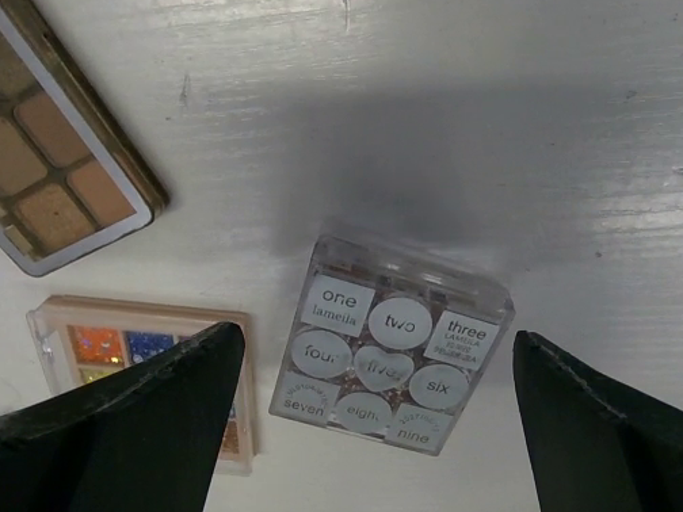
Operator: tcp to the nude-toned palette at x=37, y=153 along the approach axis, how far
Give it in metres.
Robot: Approx. 0.039 metres.
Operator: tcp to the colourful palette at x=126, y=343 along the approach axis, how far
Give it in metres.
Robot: Approx. 0.017 metres.
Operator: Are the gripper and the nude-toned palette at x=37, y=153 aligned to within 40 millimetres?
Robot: nope
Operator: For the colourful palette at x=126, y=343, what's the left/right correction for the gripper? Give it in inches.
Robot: Something like 3.5 inches to the left.
